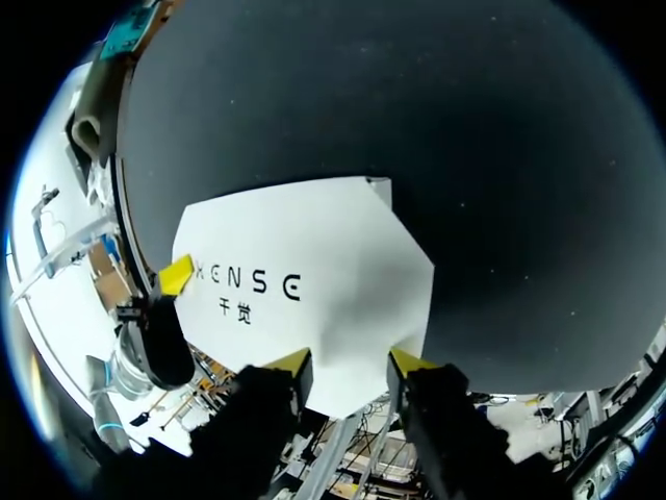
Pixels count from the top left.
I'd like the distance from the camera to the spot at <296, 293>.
134 mm
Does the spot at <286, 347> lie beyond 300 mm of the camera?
No
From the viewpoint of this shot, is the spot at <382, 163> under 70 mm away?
No
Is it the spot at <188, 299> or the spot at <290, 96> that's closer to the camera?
The spot at <290, 96>
